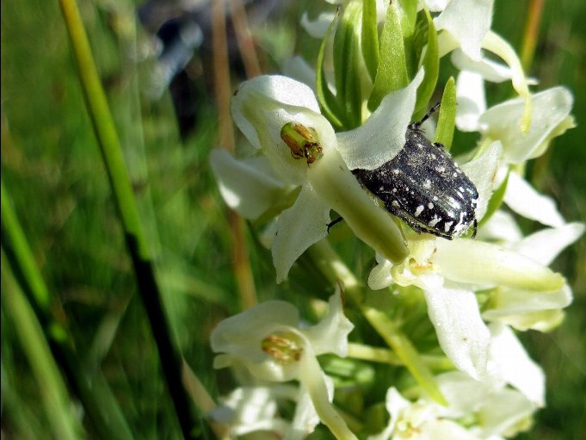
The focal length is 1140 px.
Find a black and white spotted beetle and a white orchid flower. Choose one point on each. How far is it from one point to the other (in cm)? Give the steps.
Black and white spotted beetle: at (425, 186), depth ≈ 9.1 cm
White orchid flower: at (314, 170), depth ≈ 9.3 cm
Gap across the image ≈ 0.9 cm
Depth gap = 9.3 - 9.1 = 0.2 cm
Distance = √(gap across the image² + depth gap²) = √(0.9² + 0.2²) = 0.9 cm
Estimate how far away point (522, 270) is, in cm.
9.6
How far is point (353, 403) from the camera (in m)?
0.12
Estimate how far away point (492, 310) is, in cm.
11.0
